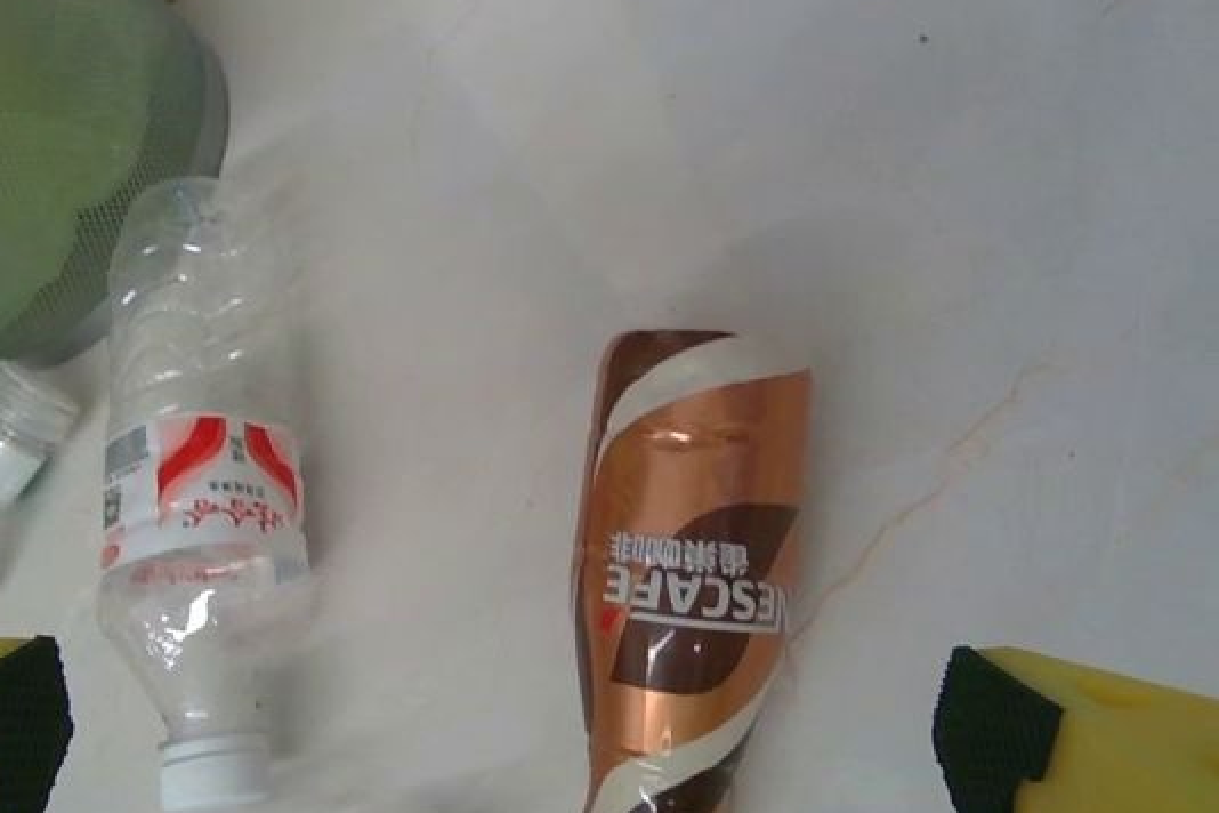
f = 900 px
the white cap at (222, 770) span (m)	0.031
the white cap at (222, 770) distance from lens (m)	0.269
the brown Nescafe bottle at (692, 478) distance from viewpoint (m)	0.222
